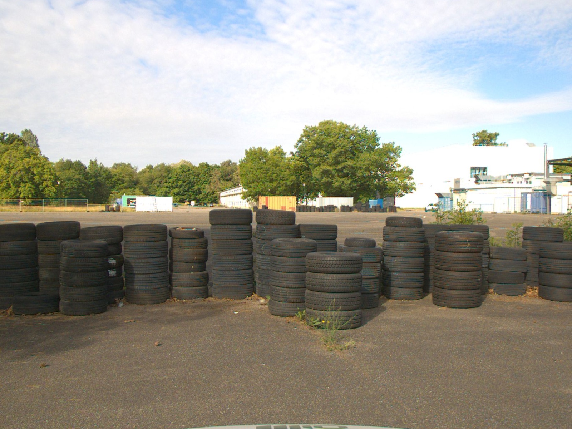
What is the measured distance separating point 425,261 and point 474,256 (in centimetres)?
91

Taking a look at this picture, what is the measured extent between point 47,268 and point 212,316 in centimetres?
264

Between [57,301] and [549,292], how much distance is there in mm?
7415

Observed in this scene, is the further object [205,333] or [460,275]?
[460,275]

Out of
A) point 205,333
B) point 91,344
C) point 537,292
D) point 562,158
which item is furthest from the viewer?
point 562,158

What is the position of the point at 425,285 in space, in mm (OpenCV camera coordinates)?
(2122, 1020, 8827)

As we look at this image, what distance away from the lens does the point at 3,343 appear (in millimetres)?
6078

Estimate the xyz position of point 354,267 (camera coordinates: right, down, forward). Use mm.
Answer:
(780, 582, 6658)

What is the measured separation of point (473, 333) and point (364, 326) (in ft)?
4.03

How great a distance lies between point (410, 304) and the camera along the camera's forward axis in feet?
27.4

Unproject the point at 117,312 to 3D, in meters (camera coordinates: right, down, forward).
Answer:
(-2.31, 1.29, 7.87)

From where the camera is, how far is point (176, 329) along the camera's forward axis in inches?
266

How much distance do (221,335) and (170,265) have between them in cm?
239

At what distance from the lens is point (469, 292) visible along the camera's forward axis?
323 inches

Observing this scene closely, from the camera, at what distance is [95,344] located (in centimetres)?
605

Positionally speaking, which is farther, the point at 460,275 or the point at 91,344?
the point at 460,275

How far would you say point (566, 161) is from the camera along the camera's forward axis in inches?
3147

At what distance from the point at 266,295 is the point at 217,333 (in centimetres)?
222

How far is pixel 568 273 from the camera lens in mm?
9172

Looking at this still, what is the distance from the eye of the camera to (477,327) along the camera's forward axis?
6926 millimetres

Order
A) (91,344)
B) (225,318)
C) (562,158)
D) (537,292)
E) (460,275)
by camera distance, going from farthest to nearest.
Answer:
(562,158) → (537,292) → (460,275) → (225,318) → (91,344)

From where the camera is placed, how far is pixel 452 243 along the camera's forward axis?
325 inches

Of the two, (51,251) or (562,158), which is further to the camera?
(562,158)
